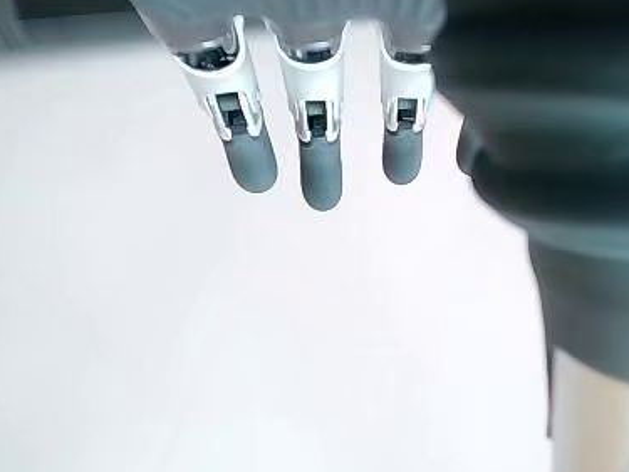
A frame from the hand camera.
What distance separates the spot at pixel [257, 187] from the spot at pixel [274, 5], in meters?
Approx. 0.090 meters
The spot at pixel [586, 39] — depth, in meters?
Approx. 0.047 meters
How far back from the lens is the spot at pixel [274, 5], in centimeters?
Approx. 6.8 centimeters
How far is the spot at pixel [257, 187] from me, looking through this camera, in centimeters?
Approx. 15.6 centimeters
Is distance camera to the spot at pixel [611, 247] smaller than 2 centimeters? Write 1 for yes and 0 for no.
0
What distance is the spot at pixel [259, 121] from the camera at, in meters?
Approx. 0.147 meters
